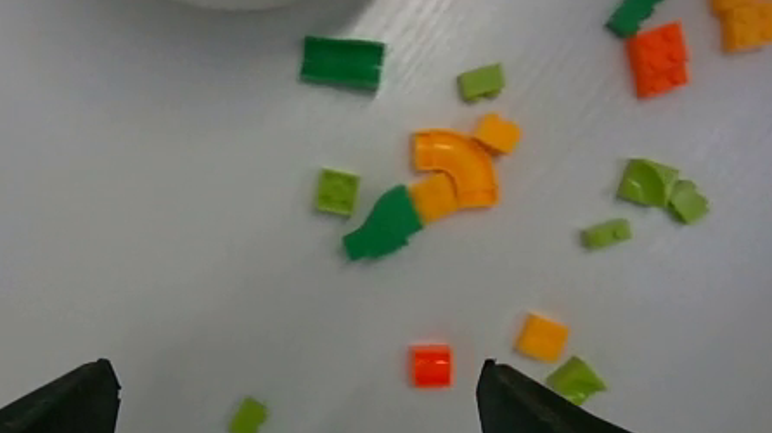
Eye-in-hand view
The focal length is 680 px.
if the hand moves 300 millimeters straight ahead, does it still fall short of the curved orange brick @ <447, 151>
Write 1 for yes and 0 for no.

0

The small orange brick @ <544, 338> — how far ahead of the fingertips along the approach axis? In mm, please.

roughly 84 millimeters

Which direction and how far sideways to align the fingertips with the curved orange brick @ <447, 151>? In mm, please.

56 millimeters to the right

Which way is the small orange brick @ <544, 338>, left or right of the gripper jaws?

right

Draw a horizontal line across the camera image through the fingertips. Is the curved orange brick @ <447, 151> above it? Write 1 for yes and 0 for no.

1

